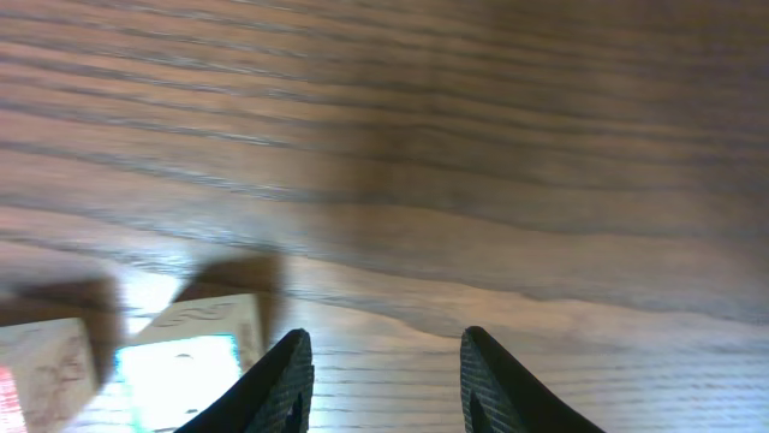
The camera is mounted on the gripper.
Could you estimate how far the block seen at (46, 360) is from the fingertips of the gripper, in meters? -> About 0.097 meters
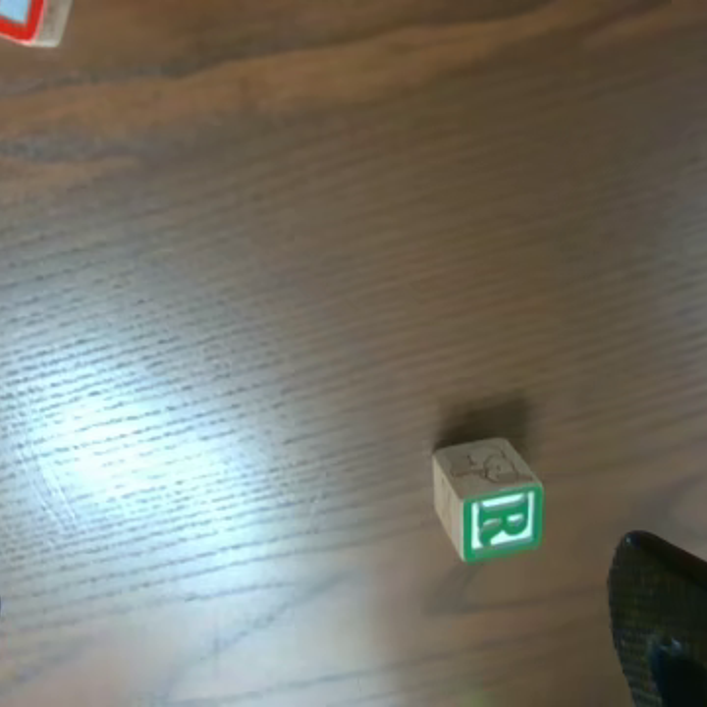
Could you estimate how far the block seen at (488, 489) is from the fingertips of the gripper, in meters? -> About 0.147 meters
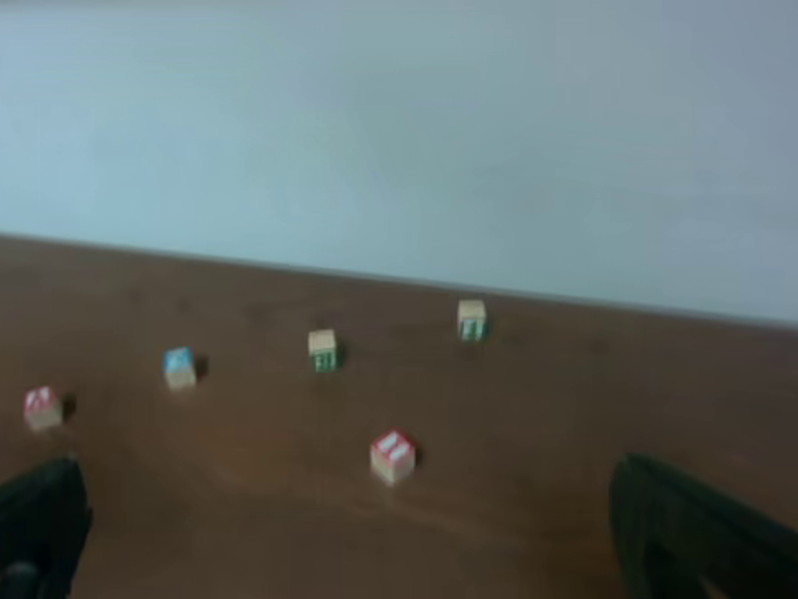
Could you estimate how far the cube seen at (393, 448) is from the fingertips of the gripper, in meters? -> About 0.418 meters
